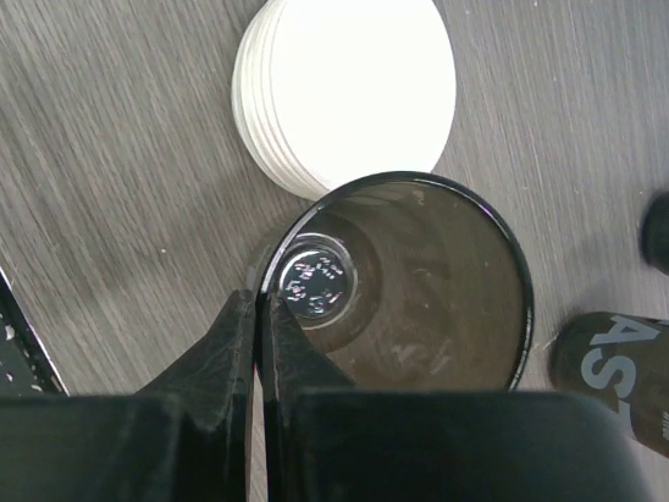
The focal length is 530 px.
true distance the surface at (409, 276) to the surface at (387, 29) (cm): 9.8
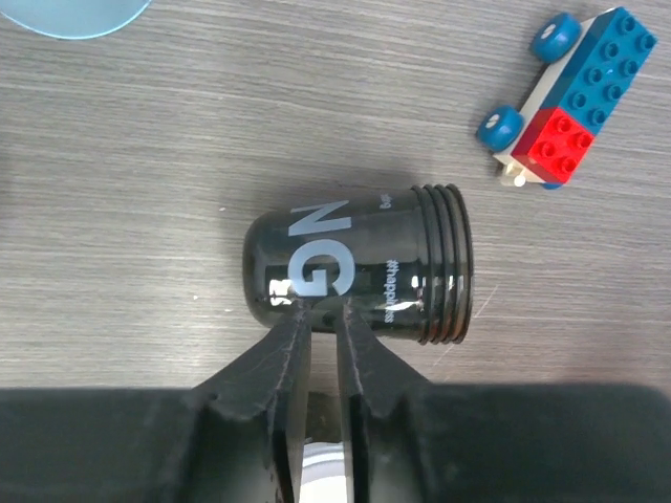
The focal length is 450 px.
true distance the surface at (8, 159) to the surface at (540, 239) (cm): 33.7
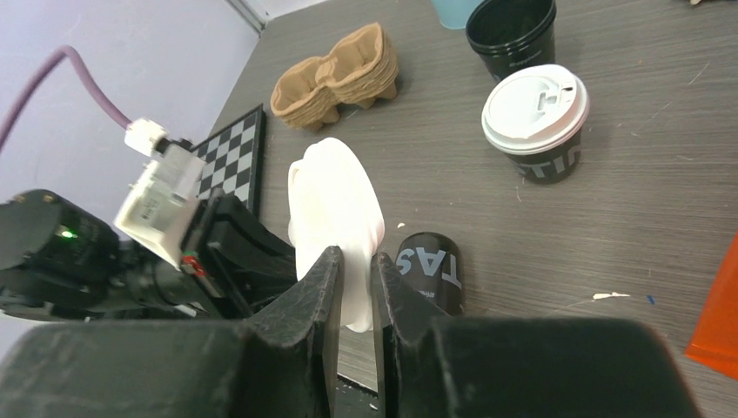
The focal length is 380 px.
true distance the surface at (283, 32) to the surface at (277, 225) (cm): 54.5
